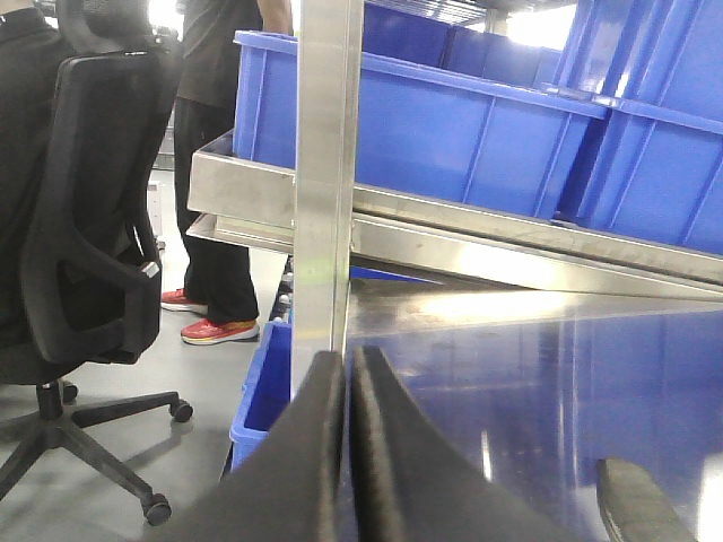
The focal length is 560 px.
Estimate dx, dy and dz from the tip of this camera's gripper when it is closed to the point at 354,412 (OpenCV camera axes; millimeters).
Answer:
(1, 3, -10)

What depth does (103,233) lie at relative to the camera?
3.219ft

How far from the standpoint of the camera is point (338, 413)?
0.099 m

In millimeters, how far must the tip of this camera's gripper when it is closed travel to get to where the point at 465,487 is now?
50

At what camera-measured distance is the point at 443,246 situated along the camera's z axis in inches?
25.02

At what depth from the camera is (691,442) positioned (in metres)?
0.387

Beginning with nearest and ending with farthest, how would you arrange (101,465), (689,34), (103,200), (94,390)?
(689,34) < (103,200) < (101,465) < (94,390)

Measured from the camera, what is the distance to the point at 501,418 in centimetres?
39.7

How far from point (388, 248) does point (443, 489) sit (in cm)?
56.8

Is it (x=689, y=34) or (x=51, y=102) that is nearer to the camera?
(x=689, y=34)

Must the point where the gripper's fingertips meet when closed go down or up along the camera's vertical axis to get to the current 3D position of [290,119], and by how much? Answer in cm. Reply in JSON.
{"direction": "up", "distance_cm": 18.7}

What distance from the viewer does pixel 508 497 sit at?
2.73 inches

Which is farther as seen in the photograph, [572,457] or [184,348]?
[184,348]

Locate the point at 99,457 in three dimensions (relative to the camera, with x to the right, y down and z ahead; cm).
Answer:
(-54.9, 46.7, 124.1)

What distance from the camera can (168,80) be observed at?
1.026m

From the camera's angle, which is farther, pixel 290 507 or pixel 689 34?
pixel 689 34

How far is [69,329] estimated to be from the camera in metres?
0.964

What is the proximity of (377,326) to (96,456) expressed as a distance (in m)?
0.993

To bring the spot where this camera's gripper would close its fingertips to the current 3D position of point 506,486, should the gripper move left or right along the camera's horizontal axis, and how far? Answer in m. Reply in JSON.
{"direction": "right", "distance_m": 0.093}

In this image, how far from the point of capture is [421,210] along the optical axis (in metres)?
0.663

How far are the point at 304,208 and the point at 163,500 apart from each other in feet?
3.149

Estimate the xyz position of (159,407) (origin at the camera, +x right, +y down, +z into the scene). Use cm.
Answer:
(-51.1, 43.5, 151.9)

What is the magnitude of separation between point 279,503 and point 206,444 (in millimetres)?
1509

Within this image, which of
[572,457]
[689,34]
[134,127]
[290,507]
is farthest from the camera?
[134,127]

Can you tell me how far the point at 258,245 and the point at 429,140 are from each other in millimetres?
259

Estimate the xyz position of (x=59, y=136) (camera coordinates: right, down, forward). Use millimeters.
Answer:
(-431, -165, 838)

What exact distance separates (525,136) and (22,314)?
835 millimetres
